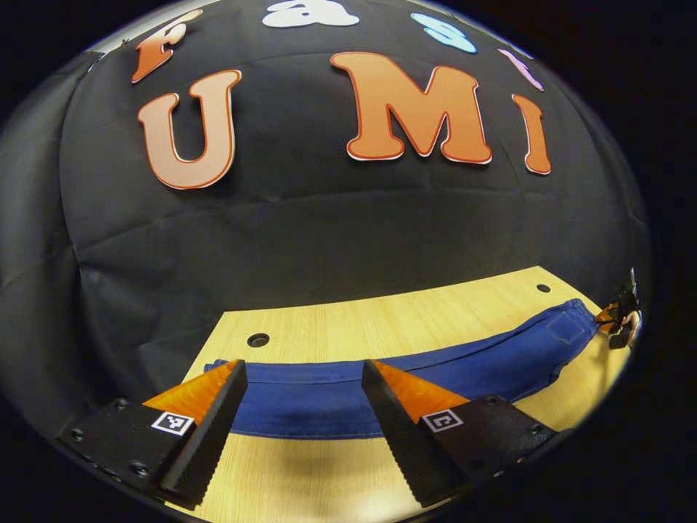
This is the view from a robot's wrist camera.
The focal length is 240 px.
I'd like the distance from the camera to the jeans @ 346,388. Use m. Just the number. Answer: 0.384
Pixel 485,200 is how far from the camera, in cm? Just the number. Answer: 54.6
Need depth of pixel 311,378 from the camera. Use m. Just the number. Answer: 0.415
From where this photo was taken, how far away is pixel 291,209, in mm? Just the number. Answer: 517
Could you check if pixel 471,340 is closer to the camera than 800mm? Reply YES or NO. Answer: YES
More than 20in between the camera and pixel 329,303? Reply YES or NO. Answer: YES
